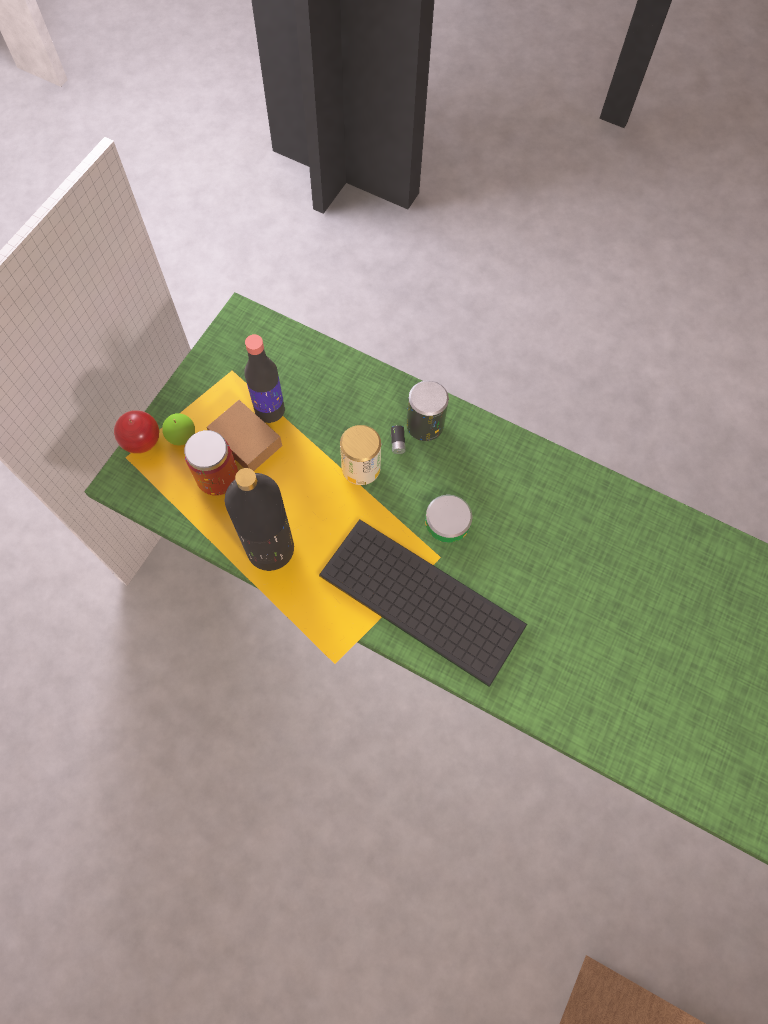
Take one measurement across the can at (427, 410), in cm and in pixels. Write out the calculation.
Actual span ≈ 7.0 cm
Opposite edges: (408, 409), (446, 412)
Span in pixels = √((446 − 408)² + (412 − 409)²) = 38 px
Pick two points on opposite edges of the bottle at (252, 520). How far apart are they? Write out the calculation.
Actual span ≈ 8.2 cm
Opposite edges: (234, 527), (285, 510)
Span in pixels = √((285 − 234)² + (527 − 510)²) = 54 px
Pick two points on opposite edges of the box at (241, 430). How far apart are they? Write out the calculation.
Actual span ≈ 12.4 cm
Opposite edges: (224, 412), (267, 458)
Span in pixels = √((267 − 224)² + (458 − 412)²) = 63 px
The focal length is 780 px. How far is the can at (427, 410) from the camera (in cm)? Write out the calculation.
Depth = focal length × actual span ÷ span in pixels = 780 × 7.0 ÷ 38 = 143.7 cm
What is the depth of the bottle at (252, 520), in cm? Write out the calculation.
Depth = focal length × actual span ÷ span in pixels = 780 × 8.2 ÷ 54 = 118.4 cm
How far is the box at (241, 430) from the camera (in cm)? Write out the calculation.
Depth = focal length × actual span ÷ span in pixels = 780 × 12.4 ÷ 63 = 153.5 cm
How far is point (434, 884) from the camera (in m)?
2.068
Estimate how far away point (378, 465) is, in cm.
144.8
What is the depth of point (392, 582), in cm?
139.8
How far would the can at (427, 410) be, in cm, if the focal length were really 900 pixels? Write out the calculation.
Depth = focal length × actual span ÷ span in pixels = 900 × 7.0 ÷ 38 = 165.8 cm
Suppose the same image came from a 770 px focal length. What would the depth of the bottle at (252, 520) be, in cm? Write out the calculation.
Depth = focal length × actual span ÷ span in pixels = 770 × 8.2 ÷ 54 = 116.9 cm
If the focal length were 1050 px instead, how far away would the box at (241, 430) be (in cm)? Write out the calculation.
Depth = focal length × actual span ÷ span in pixels = 1050 × 12.4 ÷ 63 = 206.7 cm
